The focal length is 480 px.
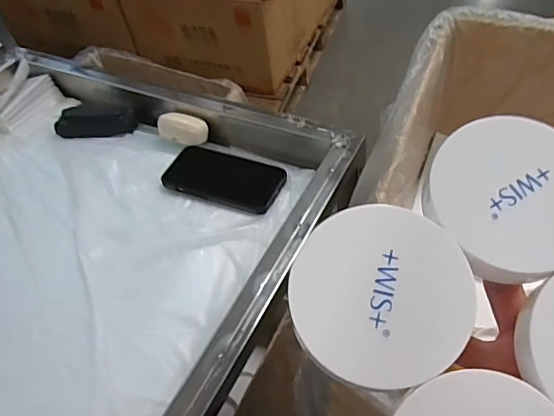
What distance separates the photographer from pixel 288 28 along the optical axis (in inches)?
68.45

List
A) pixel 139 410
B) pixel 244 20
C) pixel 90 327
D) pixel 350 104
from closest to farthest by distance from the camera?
pixel 139 410, pixel 90 327, pixel 244 20, pixel 350 104

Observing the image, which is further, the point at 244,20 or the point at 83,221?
the point at 244,20

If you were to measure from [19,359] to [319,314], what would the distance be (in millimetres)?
416

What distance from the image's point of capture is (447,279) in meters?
0.20

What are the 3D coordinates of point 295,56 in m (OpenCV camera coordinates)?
(0.075, -0.566, 1.855)

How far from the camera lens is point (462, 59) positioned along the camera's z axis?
62.8 cm

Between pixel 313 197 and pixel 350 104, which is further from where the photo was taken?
pixel 350 104

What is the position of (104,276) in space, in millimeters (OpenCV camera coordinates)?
(-187, 77, 539)

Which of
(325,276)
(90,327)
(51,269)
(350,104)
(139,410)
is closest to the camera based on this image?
(325,276)

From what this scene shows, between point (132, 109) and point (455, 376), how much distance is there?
64.2 cm

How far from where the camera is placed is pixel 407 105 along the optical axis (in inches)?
20.85

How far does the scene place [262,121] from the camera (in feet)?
2.16

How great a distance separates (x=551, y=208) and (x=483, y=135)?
0.04m

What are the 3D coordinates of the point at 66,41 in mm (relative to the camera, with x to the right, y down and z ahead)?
(-796, -630, 1950)

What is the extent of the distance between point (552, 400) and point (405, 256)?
79mm

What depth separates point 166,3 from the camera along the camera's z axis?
1.65 meters

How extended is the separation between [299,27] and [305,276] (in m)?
1.77

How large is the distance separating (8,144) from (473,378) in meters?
0.73

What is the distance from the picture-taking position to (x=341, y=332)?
18.9cm

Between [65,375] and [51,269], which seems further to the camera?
[51,269]

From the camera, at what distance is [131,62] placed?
1582 millimetres

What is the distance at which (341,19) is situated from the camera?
2358 millimetres
